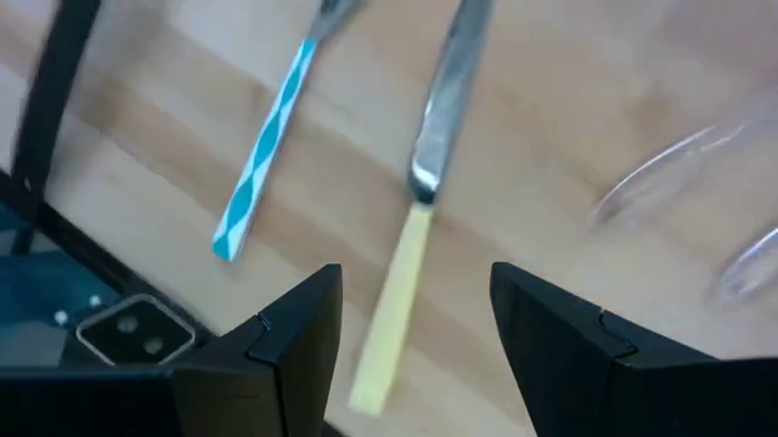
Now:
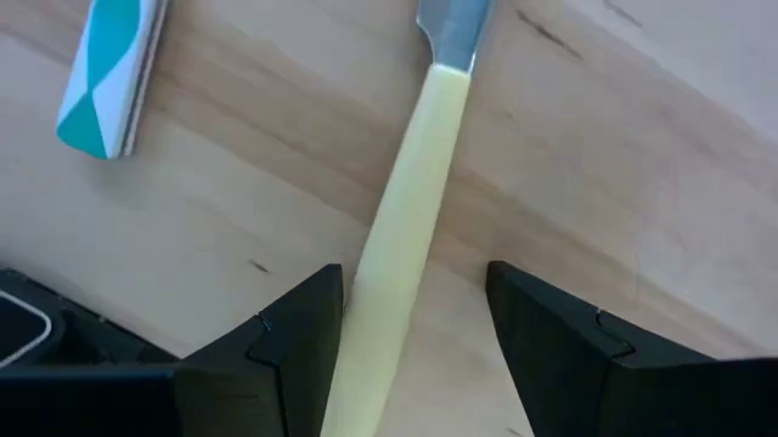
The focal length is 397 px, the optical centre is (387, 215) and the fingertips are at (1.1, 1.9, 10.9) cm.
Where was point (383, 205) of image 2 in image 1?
[383, 293]
